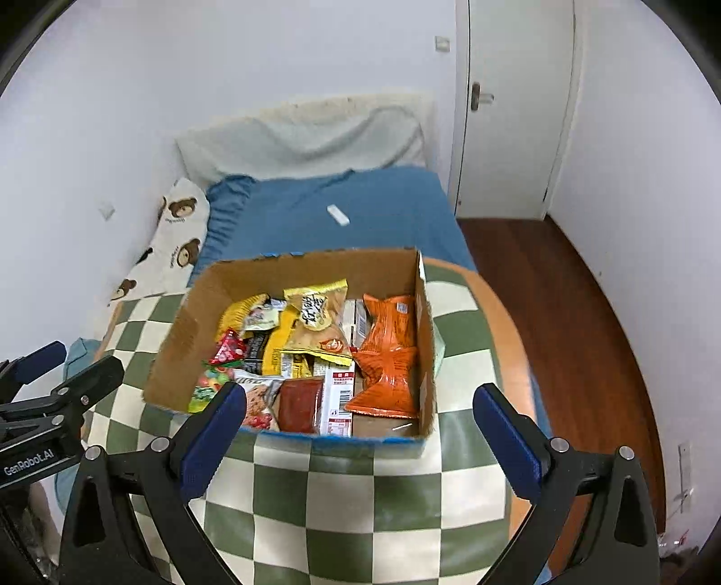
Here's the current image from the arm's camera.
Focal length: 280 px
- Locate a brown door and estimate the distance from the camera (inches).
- I'd need a view that shows the brown door, and this one doesn't.
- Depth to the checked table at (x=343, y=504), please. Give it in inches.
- Estimated at 9.7 inches.
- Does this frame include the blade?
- Nope
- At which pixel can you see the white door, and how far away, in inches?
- (x=509, y=108), 43.8 inches
